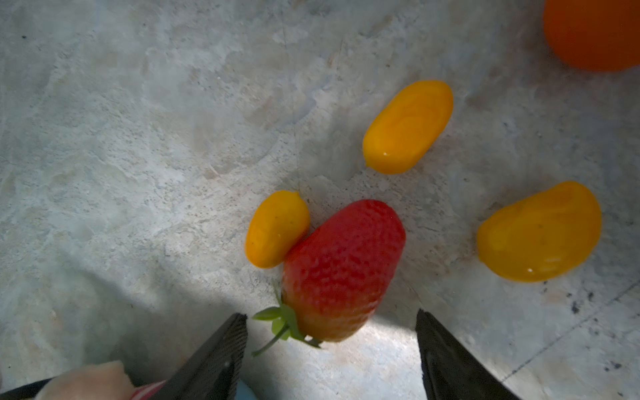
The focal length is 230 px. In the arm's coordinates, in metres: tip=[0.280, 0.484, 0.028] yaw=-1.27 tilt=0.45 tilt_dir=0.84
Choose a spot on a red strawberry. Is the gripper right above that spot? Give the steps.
Red strawberry: at (341, 270)
Going straight down, the gripper lands at: (327, 325)
Offset right in the picture ≈ 0.007 m
Offset up in the picture ≈ 0.026 m
Picture right, in the arm's axes = (cos(yaw), sin(yaw)) = (cos(-1.27), sin(-1.27)) = (0.296, -0.955)
Picture up, in the arm's axes = (-sin(yaw), cos(yaw)) = (0.955, 0.296)
Move = offset right × picture right + offset up × picture up = 0.007 × (0.296, -0.955) + 0.026 × (0.955, 0.296) = (0.027, 0.001) m
Target = tip + move = (0.280, 0.484) + (0.027, 0.001) = (0.307, 0.485) m
Distance to move = √(0.027² + 0.001²) = 0.027 m
Lined up (within 0.02 m)? 0.027 ≥ 0.02, so no
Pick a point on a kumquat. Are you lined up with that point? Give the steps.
Kumquat: at (277, 228)
Going straight down, the gripper lands at: (327, 325)
Offset right in the picture ≈ -0.021 m
Offset up in the picture ≈ 0.038 m
Picture right, in the arm's axes = (cos(yaw), sin(yaw)) = (cos(-1.27), sin(-1.27)) = (0.296, -0.955)
Picture up, in the arm's axes = (-sin(yaw), cos(yaw)) = (0.955, 0.296)
Move = offset right × picture right + offset up × picture up = -0.021 × (0.296, -0.955) + 0.038 × (0.955, 0.296) = (0.030, 0.031) m
Target = tip + move = (0.280, 0.484) + (0.030, 0.031) = (0.310, 0.515) m
Distance to move = √(0.030² + 0.031²) = 0.043 m
Lined up (within 0.02 m)? 0.043 ≥ 0.02, so no
